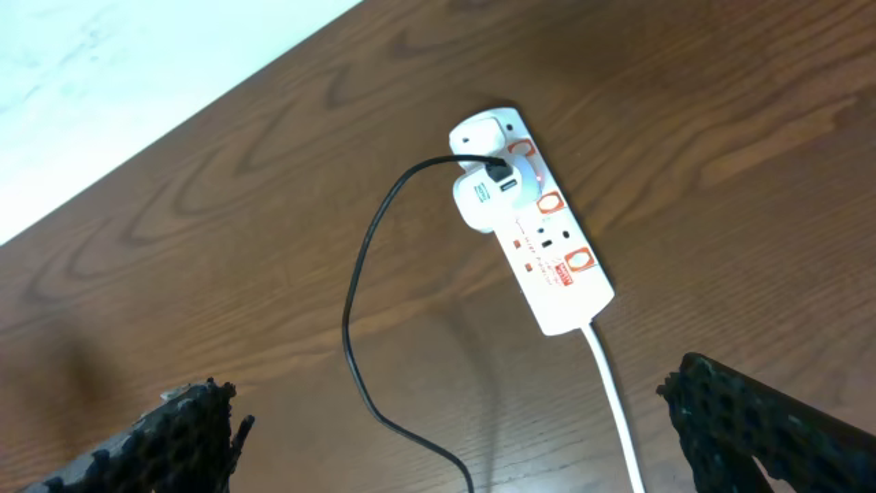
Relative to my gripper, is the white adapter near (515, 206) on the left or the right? Right
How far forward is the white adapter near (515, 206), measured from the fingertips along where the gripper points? ~26.6 centimeters
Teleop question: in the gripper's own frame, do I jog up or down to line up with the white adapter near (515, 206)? Down
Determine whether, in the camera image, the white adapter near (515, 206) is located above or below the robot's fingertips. Above
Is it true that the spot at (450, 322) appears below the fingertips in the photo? No
